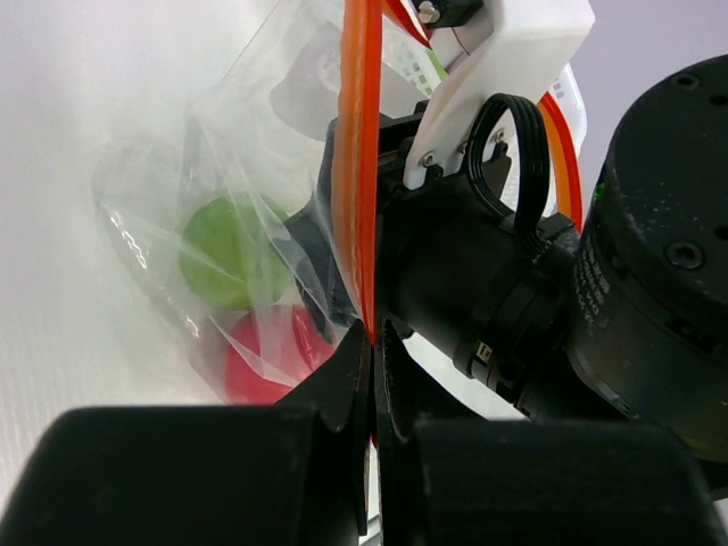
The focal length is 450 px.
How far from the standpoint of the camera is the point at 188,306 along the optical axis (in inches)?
11.56

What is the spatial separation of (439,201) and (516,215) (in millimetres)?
26

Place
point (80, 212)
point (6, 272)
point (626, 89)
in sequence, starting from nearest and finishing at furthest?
1. point (6, 272)
2. point (80, 212)
3. point (626, 89)

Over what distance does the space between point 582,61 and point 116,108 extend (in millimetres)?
644

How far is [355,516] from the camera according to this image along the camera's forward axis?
6.9cm

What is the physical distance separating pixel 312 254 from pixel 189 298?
0.552ft

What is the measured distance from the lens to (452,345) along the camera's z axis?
0.486ft

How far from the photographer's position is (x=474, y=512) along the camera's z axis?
29 millimetres

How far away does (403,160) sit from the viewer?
14.0 centimetres

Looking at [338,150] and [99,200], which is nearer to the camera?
[338,150]

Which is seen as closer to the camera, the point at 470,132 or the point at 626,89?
the point at 470,132

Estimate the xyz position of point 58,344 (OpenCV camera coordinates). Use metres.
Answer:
(-0.174, 0.039, 0.246)

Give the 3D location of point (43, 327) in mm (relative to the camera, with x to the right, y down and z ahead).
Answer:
(-180, 29, 242)

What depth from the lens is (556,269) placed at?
0.435 feet

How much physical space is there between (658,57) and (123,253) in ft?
2.25

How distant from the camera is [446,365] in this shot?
0.46 meters

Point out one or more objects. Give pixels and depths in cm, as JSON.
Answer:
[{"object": "bag", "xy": [159, 193], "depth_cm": 29.0}, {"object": "orange zip strip", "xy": [362, 171], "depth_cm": 12.4}, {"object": "red ball", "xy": [265, 357], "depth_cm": 30.2}, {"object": "green ball", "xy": [228, 256], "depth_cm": 30.2}]

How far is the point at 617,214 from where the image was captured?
86 millimetres
